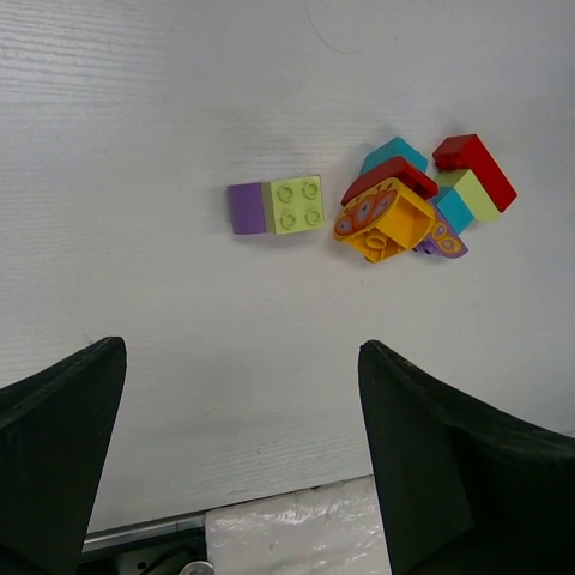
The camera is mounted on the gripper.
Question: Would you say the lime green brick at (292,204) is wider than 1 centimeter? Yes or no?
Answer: Yes.

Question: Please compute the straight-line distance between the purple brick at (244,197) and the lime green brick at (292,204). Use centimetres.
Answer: Approx. 3.4 centimeters.

